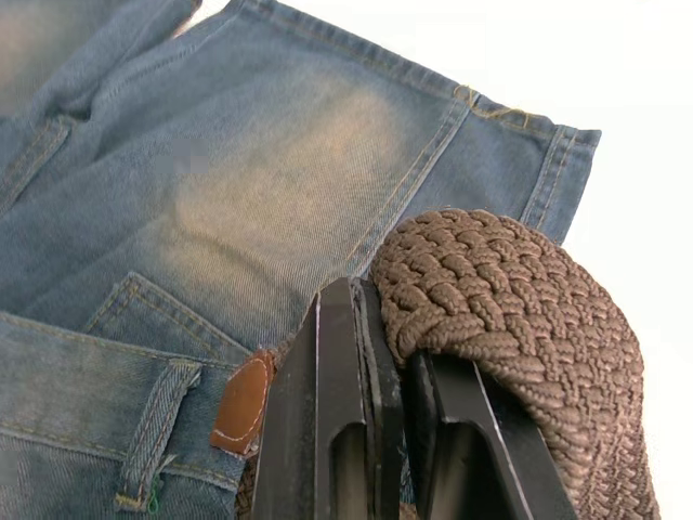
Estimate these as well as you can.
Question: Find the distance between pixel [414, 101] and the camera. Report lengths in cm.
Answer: about 29.1 cm

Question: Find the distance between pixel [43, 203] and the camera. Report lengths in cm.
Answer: about 23.9 cm

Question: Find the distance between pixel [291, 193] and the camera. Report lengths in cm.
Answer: about 25.1 cm

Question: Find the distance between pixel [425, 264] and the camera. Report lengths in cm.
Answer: about 7.6 cm

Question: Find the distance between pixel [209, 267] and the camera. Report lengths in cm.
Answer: about 22.6 cm

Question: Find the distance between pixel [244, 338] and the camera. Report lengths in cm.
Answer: about 20.3 cm

